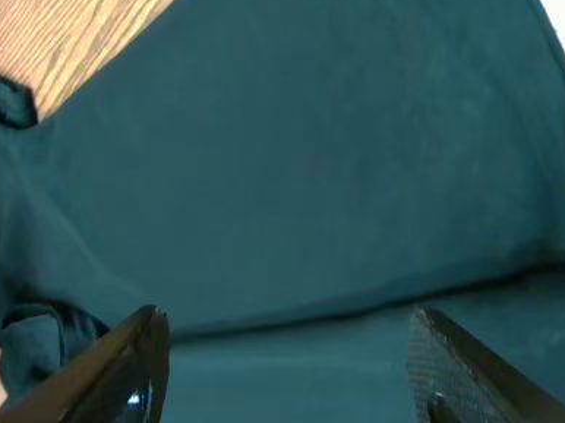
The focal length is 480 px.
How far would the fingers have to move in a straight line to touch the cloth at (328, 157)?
167 mm
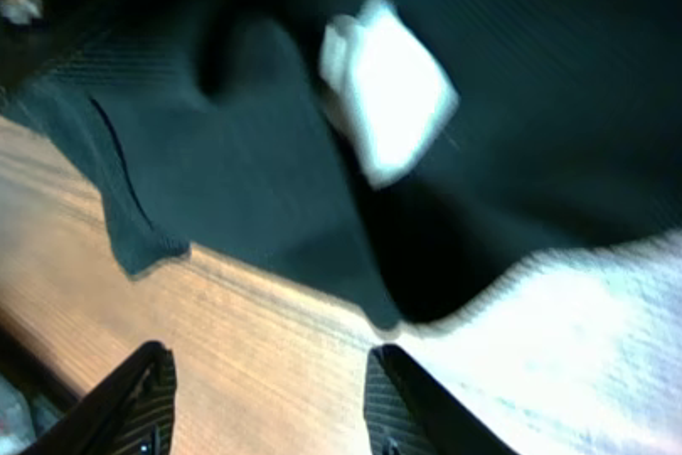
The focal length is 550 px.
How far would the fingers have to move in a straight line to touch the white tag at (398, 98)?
75 mm
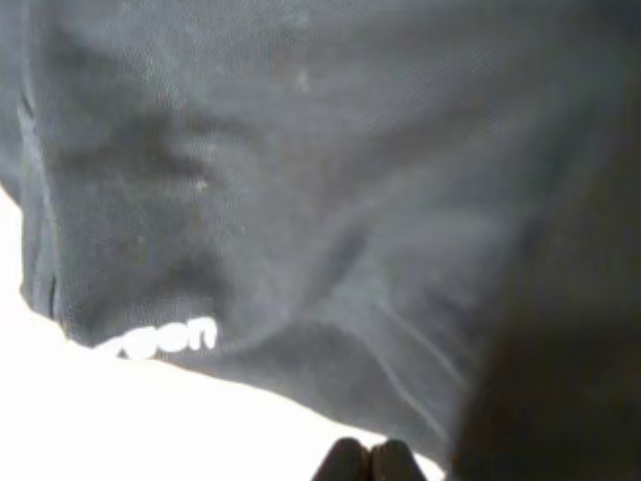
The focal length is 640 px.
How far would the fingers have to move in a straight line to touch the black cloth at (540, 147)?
72 mm
